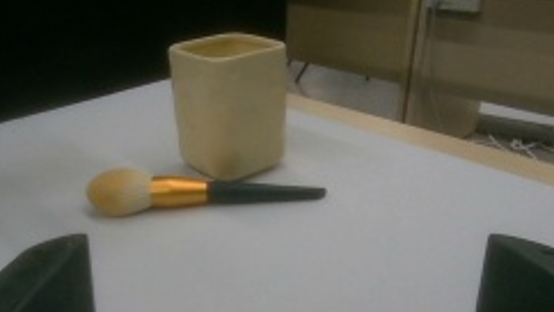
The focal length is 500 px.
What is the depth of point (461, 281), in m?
0.316
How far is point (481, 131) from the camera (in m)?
2.354
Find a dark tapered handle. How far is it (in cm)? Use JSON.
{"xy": [225, 191], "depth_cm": 40.7}
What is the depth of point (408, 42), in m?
1.756
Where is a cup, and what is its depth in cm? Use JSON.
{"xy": [225, 65], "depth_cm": 38.5}
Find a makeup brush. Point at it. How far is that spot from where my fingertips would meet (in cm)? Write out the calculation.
Where the fingertips would meet: at (277, 256), depth ≈ 11.2 cm
Makeup brush: at (124, 191), depth ≈ 39.2 cm
Ahead = object depth - fingertip depth = 39.2 - 11.2 = 28.0 cm
Right of the fingertips ≈ -9.8 cm
Down from the fingertips ≈ -3.4 cm
Total distance = √(ahead² + right² + down²) = √(28.0² + (-9.8)² + (-3.4)²) = 29.9 cm
